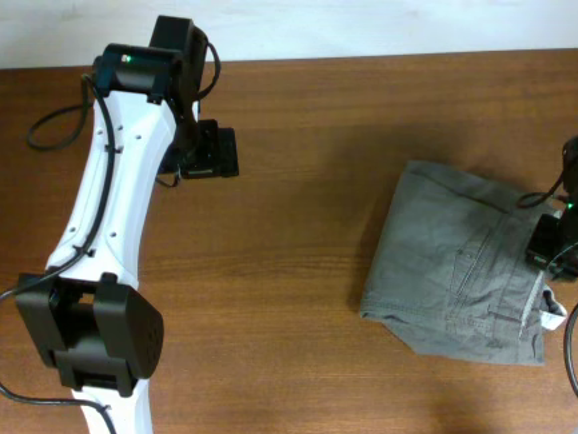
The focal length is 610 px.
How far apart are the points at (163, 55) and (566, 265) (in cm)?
55.7
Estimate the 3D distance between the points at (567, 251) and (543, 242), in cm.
4.2
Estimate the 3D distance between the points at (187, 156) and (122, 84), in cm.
16.6
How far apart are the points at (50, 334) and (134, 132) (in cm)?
18.6
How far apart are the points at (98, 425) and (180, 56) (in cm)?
36.3
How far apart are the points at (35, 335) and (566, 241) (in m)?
0.61
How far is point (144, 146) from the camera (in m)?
0.54
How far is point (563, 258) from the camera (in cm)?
78.8
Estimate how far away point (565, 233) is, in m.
0.75
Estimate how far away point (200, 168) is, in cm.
73.2
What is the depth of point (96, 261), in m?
0.49
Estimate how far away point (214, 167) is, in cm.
73.3
